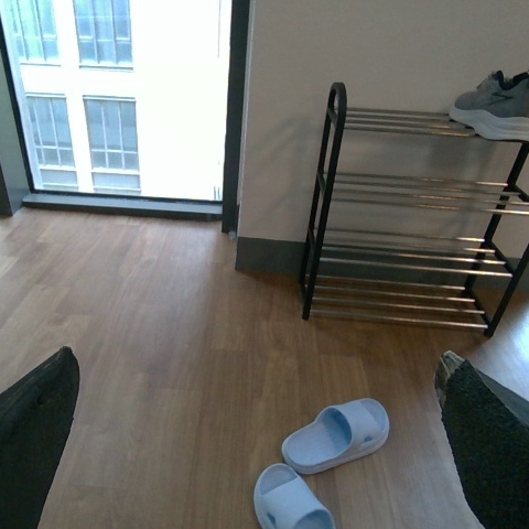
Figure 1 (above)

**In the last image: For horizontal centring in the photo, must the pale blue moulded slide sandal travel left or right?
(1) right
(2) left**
(2)

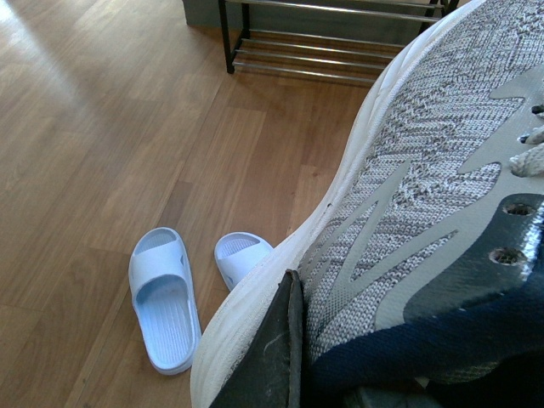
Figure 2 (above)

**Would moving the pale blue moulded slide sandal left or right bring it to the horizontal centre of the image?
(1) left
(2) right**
(2)

